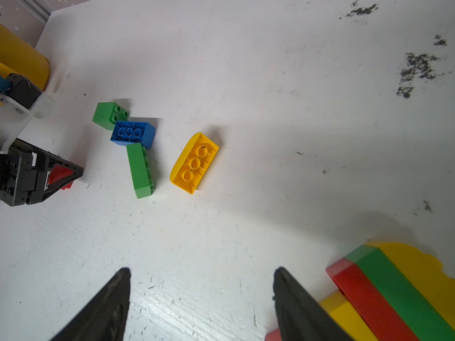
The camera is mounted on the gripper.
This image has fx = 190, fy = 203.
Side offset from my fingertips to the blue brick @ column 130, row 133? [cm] Should be 11.3 cm to the left.
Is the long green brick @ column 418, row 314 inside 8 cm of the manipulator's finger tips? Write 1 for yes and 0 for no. 0
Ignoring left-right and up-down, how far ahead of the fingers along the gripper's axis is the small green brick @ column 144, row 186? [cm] 14.1 cm along the approach axis.
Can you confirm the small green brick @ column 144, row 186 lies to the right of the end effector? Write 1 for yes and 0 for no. 0
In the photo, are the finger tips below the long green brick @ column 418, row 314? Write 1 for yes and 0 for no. 0.
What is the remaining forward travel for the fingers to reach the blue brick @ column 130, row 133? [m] The blue brick @ column 130, row 133 is 0.223 m ahead.
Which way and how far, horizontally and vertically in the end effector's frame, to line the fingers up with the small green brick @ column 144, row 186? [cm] Go 7.4 cm to the left and 3.8 cm down.
